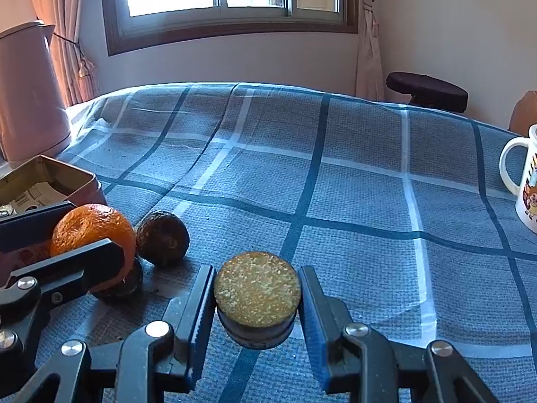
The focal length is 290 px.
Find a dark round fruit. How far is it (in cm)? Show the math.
Position in the image: (162, 240)
Endpoints: (162, 211), (162, 266)
Apparent span = 266 - 211 = 55 px
True span ≈ 4.0 cm
Depth = focal length * true span / apparent span = 290 * 4.0 / 55 = 21.1 cm
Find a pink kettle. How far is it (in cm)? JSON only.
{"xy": [31, 120], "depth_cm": 35.1}
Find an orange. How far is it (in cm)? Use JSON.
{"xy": [89, 223], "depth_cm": 12.4}
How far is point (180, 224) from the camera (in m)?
0.209
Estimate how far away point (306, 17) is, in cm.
166.9
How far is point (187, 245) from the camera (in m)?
0.208
